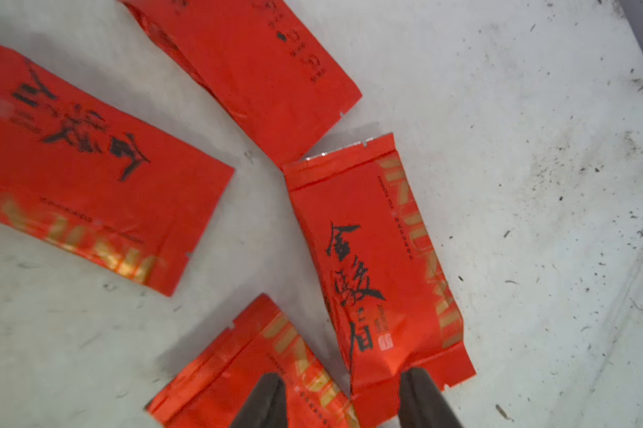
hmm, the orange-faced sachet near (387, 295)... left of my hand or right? Right
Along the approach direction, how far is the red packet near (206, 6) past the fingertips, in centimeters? ~10.2 cm
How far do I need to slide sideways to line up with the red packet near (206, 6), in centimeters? 5.8 cm to the left
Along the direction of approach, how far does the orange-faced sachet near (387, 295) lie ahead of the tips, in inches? ~1.9 in
